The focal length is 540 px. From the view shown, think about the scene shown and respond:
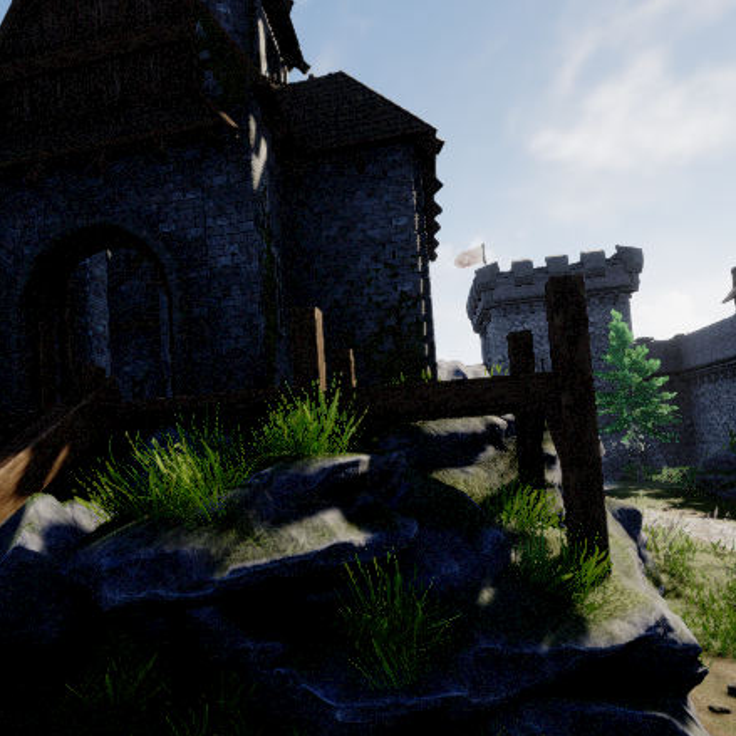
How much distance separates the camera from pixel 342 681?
3.87m

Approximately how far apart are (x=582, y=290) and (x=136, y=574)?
532 centimetres

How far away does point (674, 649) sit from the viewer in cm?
528

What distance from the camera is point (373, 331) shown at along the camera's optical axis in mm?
12269

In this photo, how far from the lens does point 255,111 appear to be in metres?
10.3

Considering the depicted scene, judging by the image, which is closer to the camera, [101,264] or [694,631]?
[694,631]

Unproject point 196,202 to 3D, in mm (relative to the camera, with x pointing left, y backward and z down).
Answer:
(3202, -9864, -3026)

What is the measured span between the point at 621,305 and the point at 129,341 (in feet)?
122

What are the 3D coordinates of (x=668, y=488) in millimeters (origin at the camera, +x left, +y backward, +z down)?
(-15726, -30214, 6578)

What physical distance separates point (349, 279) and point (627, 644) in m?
9.26

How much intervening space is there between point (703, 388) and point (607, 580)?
42.5m

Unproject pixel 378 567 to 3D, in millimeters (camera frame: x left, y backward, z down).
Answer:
(-67, -4703, 1794)

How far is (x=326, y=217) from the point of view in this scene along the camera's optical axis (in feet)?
41.8

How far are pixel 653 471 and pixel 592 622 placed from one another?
122 ft

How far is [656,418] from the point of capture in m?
34.2

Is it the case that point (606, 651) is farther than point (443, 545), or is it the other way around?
point (443, 545)

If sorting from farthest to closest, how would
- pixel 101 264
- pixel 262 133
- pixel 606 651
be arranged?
pixel 101 264
pixel 262 133
pixel 606 651

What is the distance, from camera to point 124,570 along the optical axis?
375 centimetres

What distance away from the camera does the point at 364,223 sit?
12.6 metres

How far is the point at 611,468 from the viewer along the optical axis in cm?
4193

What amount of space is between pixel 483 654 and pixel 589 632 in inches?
39.8

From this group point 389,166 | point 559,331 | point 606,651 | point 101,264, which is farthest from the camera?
point 101,264

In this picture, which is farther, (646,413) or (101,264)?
(646,413)
